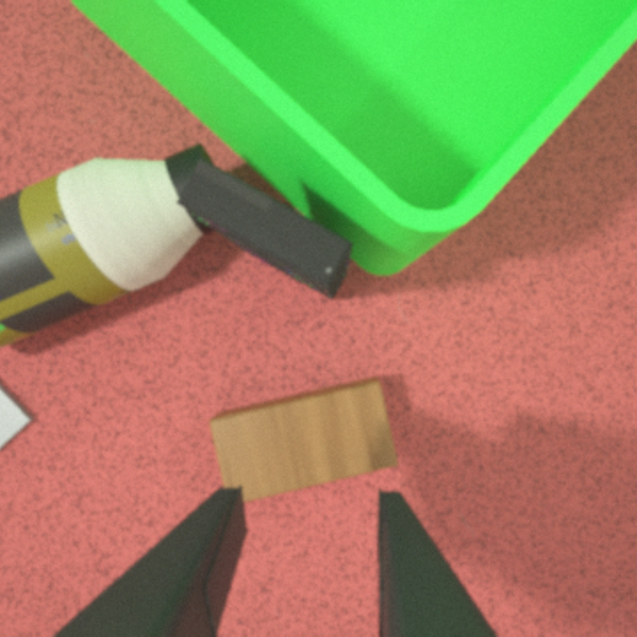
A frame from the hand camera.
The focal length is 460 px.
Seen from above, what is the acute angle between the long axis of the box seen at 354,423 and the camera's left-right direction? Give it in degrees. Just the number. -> 13
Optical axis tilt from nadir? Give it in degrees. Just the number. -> 2
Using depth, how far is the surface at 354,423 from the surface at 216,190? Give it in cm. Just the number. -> 10.5
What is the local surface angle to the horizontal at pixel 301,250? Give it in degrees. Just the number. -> 0
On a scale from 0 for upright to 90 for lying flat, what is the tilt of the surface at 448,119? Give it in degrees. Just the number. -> 90
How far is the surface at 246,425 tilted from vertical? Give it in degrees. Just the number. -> 90
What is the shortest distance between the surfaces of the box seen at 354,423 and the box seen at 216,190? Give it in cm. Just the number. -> 3.5
